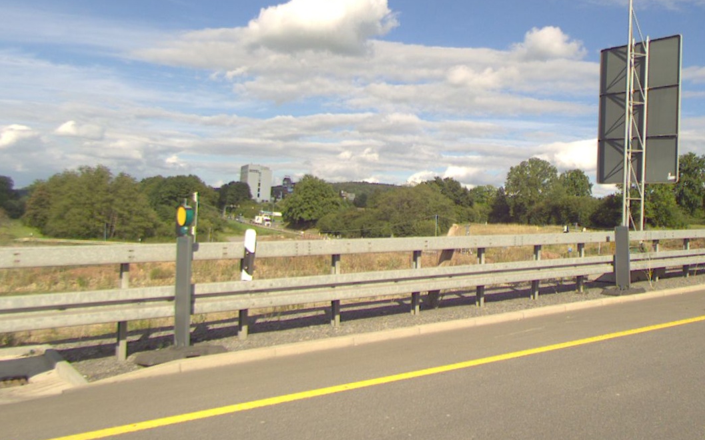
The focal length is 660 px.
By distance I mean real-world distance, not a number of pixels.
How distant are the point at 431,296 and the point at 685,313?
12.4ft

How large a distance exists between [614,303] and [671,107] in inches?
200

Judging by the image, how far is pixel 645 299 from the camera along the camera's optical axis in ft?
35.9

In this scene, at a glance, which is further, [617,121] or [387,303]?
[617,121]

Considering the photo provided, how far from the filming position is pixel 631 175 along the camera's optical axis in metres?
13.8

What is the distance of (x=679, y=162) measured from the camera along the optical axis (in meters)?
13.0

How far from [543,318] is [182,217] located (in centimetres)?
511

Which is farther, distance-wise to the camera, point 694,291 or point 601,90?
point 601,90

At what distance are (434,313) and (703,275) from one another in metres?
7.84

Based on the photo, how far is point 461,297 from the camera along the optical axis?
10826mm

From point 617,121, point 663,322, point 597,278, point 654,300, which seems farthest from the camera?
point 617,121

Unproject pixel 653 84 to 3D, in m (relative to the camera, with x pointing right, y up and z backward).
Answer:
(6.45, 2.80, -13.53)

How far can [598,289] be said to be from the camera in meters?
11.8

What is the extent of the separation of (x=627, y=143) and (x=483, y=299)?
580 cm

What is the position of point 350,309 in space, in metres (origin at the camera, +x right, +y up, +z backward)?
(-0.01, -1.25, -9.79)

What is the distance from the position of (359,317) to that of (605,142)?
8424 millimetres

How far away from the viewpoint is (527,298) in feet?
35.1

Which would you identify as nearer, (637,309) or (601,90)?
(637,309)

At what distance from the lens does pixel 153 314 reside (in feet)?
22.7

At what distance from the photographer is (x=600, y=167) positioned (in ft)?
48.0

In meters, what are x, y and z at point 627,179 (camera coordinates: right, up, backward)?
(5.84, 0.83, -13.48)

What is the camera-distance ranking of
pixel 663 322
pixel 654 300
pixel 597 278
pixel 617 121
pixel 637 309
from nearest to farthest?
pixel 663 322 < pixel 637 309 < pixel 654 300 < pixel 597 278 < pixel 617 121

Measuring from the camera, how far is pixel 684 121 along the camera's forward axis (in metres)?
13.0
